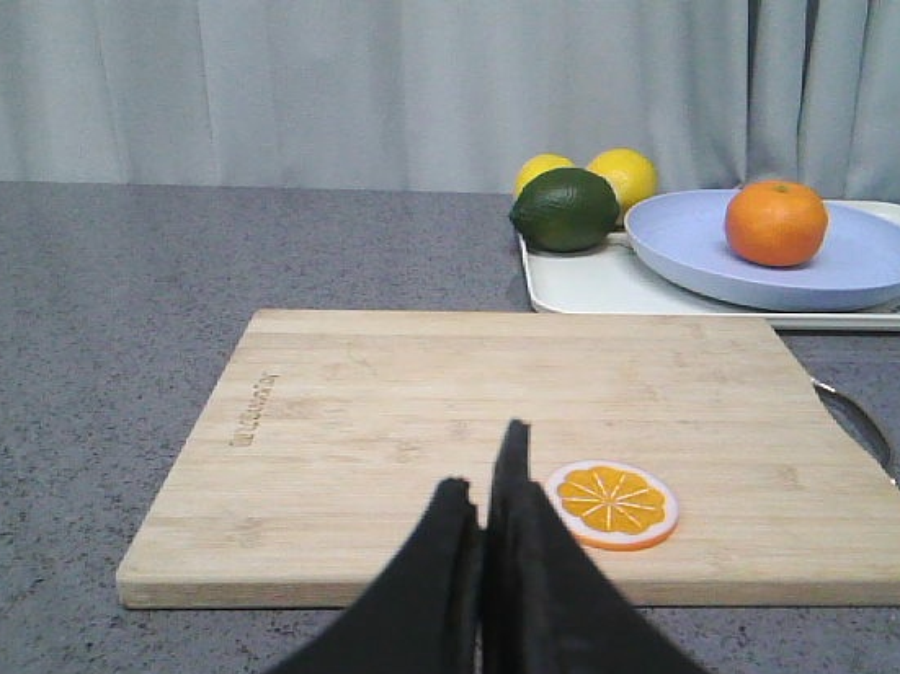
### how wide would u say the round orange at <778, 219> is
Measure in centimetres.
~7.3 cm.

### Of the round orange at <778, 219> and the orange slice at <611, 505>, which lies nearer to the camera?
The orange slice.

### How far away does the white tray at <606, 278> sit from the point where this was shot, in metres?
~0.620 m.

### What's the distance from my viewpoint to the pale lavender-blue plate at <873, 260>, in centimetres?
~63.5 cm.

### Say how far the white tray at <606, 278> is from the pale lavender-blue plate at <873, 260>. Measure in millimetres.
~212 mm.

